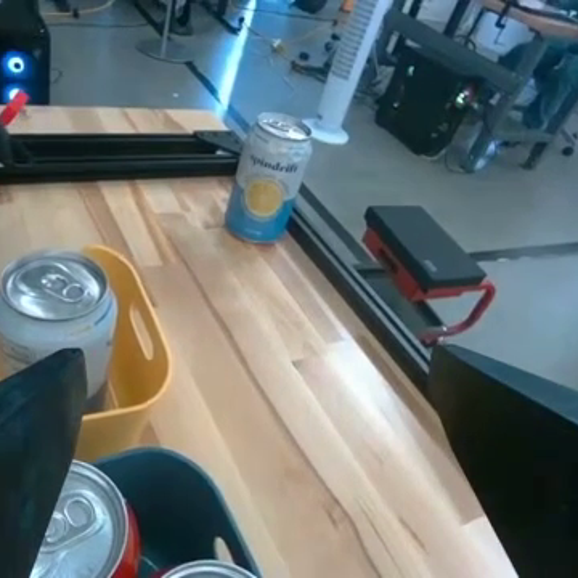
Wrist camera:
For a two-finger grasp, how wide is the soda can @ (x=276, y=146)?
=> about 6.2 cm
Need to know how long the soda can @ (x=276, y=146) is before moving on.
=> about 13.0 cm
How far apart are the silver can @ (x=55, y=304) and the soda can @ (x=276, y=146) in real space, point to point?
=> about 29.2 cm
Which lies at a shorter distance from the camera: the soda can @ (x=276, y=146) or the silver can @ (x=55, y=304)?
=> the silver can
